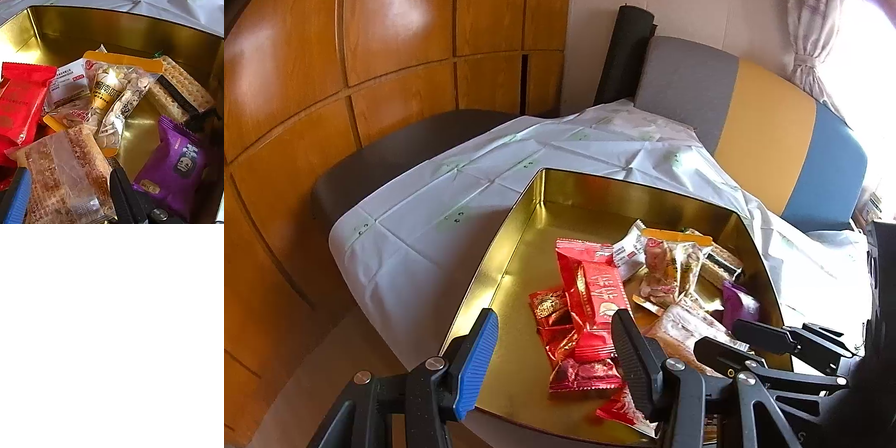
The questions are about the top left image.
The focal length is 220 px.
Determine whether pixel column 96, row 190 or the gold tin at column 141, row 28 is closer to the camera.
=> pixel column 96, row 190
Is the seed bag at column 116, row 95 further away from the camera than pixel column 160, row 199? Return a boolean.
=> true
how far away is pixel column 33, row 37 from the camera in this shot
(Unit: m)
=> roughly 0.303 m
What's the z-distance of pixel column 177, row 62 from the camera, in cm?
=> roughly 24.9 cm
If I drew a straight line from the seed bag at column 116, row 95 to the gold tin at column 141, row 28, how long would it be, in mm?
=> roughly 110 mm
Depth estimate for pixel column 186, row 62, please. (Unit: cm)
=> roughly 24.6 cm
